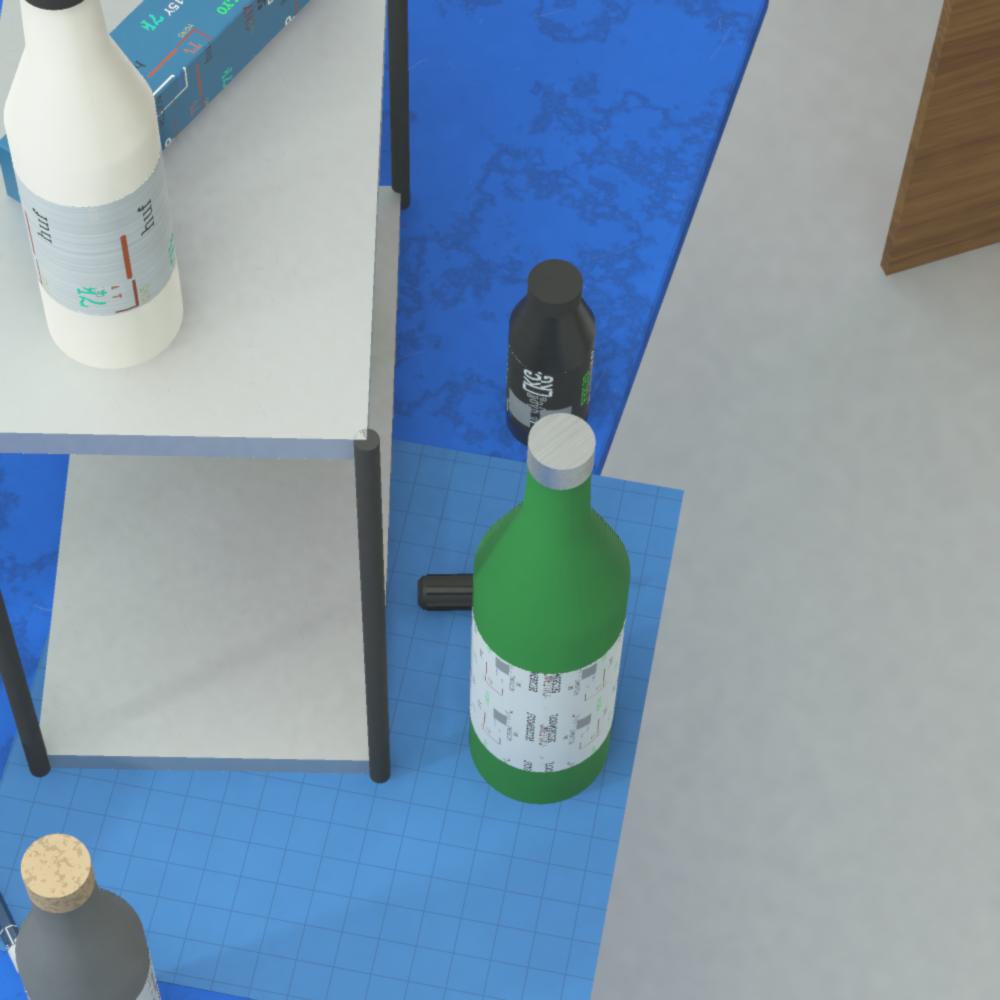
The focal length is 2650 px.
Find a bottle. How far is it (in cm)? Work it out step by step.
Position in the image: (549, 349)
Opposite edges: (508, 350), (593, 354)
Size in the image = sqrt((593 - 508)^2 + (354 - 350)^2) = 85 px
Physical size: about 4.7 cm
Distance = focal length * physical size / size in the image = 2650 * 4.7 / 85 = 146.5 cm
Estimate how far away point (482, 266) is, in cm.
160.4
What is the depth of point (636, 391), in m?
2.511
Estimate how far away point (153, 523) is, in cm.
148.4
